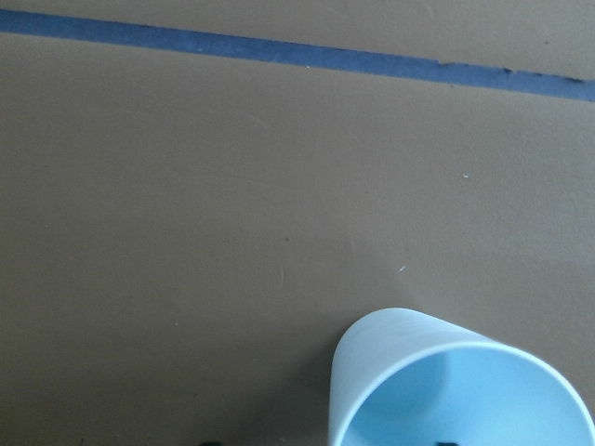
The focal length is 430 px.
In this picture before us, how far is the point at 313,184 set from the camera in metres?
0.198

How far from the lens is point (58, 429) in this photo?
198mm

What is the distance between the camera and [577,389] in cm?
20.6

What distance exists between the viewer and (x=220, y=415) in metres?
0.200

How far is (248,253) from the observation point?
0.650 ft

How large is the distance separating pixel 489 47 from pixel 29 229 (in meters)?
0.225

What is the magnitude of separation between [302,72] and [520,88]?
101mm

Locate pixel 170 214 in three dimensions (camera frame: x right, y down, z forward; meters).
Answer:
(-0.058, -0.005, 0.196)

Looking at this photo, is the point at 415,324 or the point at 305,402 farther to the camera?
the point at 305,402

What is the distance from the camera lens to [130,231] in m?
0.196

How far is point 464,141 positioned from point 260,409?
15.6 cm

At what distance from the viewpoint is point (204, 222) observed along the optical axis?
0.197 metres

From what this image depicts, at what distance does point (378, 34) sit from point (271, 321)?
14.0 centimetres

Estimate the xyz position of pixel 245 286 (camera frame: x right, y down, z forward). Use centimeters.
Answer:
(-2.4, 2.8, 19.9)

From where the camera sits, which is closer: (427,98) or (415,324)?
(415,324)

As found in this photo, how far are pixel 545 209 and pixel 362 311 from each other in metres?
0.098

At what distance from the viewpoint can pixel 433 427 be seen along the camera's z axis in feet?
0.630

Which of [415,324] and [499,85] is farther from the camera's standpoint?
[499,85]

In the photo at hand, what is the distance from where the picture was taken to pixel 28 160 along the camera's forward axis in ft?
0.634

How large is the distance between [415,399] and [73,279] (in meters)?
0.165

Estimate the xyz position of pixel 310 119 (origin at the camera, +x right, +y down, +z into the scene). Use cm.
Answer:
(0.6, -4.8, 19.7)
